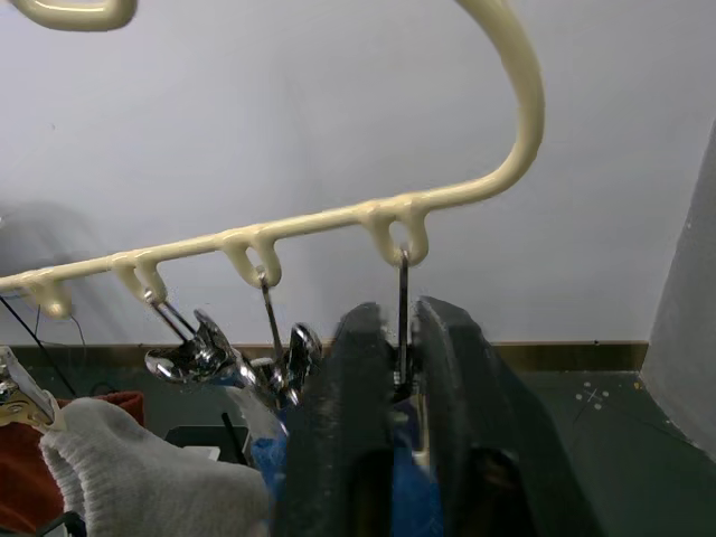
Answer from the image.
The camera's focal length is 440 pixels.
> Is the surface at (52, 251) nearer to the camera than the surface at (371, 314), or the other way round? Tell me briefly.
The nearer one is the surface at (371, 314).
> Is the surface at (60, 444) nearer to the camera than the surface at (690, 201), or the other way round? Tell me briefly.
The nearer one is the surface at (60, 444).
> Is the surface at (403, 391) nearer to the camera than the surface at (39, 393), or the other way round? Tell me briefly.
The nearer one is the surface at (403, 391).
> How far does the surface at (60, 444) sit from the surface at (403, 391)? Tell me briefly.
approx 17.6 cm
> what is distance between the surface at (52, 251) and the surface at (39, 393)
Tell me briefly.
Looks like 108.9 cm.
